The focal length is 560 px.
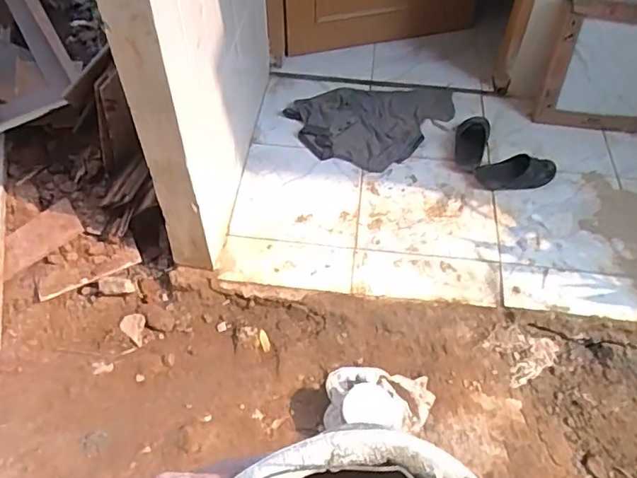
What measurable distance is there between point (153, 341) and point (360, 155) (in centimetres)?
87.5

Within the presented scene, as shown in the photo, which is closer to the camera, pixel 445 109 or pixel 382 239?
pixel 382 239

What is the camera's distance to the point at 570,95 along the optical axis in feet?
6.400

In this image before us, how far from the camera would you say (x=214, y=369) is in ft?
4.719

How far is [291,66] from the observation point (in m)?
2.163

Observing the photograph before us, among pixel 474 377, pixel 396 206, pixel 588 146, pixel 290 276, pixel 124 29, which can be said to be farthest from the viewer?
pixel 588 146

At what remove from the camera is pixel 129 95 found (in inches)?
45.56

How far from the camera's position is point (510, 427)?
1.362 metres

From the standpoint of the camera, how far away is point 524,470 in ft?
4.265

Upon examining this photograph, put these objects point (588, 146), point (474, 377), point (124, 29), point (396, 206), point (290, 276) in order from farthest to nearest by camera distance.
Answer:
point (588, 146), point (396, 206), point (290, 276), point (474, 377), point (124, 29)

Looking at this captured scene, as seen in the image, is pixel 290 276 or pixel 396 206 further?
pixel 396 206

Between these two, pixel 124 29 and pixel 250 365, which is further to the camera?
pixel 250 365

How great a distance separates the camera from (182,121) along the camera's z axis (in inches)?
51.56

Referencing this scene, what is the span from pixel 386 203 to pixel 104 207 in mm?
822

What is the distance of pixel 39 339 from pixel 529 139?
5.463 feet

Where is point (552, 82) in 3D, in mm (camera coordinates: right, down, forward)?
(825, -553, 1960)

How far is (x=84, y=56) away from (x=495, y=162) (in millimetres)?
1332

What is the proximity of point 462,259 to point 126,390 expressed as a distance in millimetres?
970

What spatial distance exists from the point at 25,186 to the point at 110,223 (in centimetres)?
26.9

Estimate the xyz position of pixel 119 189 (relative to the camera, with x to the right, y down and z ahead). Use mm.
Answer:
(-544, -137, 1524)

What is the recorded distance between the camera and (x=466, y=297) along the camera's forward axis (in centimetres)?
152.3

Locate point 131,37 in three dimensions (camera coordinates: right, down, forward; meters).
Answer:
(-0.351, -0.379, 1.042)

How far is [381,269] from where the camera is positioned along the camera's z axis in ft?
5.136
